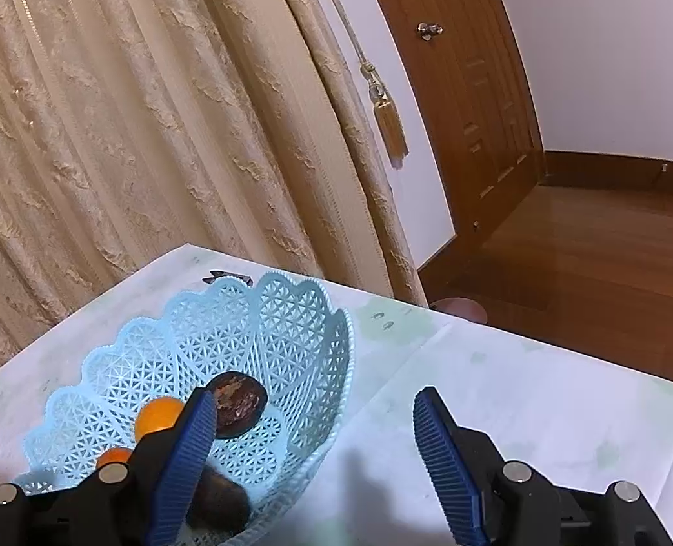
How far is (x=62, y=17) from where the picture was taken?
564mm

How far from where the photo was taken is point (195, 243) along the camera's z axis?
0.864 metres

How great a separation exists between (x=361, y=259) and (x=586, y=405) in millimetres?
892

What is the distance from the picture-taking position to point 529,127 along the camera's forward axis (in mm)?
1949

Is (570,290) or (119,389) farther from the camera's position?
(570,290)

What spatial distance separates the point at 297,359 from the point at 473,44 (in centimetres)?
183.4

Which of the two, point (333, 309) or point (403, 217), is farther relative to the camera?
point (403, 217)

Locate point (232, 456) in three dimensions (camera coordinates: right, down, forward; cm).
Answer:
(-5.6, 10.1, 19.6)

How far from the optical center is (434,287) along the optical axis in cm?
154.5

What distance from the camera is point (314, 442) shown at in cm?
17.1

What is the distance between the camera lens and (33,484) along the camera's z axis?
0.153 meters

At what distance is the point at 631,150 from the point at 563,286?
1089mm

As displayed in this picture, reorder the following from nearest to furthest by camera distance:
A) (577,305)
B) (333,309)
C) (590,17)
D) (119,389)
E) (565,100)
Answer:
(333,309)
(119,389)
(577,305)
(590,17)
(565,100)

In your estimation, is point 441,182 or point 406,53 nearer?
point 406,53

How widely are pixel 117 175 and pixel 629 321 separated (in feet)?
5.080

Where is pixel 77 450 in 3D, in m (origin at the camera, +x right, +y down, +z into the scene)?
(-0.167, 0.114, 0.198)

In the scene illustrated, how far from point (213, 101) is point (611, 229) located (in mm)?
1726

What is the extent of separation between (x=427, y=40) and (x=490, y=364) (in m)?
1.518

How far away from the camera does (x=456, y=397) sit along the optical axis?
0.608 ft

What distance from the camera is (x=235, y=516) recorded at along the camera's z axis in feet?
0.488

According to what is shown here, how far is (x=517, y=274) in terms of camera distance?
1.504 m

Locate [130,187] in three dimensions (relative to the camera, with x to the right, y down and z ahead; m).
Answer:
(-0.442, -0.192, 0.761)

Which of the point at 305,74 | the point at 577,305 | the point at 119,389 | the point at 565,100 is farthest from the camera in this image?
the point at 565,100
